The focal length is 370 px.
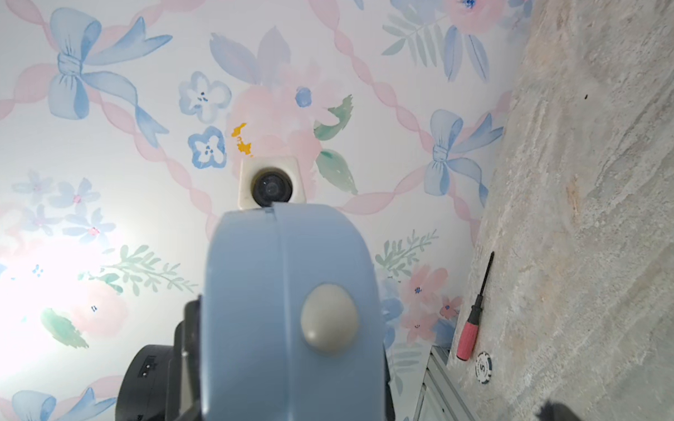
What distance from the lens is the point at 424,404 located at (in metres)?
0.676

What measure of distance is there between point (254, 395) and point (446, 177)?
2.058ft

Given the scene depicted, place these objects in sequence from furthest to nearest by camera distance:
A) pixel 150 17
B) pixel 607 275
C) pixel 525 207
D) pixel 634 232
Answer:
pixel 150 17, pixel 525 207, pixel 607 275, pixel 634 232

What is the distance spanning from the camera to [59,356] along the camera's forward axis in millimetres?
653

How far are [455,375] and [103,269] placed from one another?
0.583m

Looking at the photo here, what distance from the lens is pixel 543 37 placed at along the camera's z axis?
51.9 centimetres

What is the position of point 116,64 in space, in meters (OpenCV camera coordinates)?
(-0.323, -0.203, 0.609)

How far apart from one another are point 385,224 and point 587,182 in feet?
1.135

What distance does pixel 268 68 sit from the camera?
0.624 metres

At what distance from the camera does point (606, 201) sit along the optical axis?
352 millimetres

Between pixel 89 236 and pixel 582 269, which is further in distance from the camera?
pixel 89 236

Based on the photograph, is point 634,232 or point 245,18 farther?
point 245,18

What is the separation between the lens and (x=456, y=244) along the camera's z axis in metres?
0.679

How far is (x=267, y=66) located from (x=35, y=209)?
15.68 inches

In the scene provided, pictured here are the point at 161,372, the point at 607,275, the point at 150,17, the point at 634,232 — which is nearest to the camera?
the point at 161,372

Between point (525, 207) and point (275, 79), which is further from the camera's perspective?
point (275, 79)

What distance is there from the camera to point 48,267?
633mm

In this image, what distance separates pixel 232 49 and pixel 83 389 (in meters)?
0.564

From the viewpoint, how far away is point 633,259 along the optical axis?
1.015 feet

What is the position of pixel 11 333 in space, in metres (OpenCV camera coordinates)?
(-0.491, 0.177, 0.643)

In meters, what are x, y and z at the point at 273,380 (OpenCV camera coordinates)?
(-0.013, 0.034, 0.083)

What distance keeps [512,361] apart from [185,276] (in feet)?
1.684

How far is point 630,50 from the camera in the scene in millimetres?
354
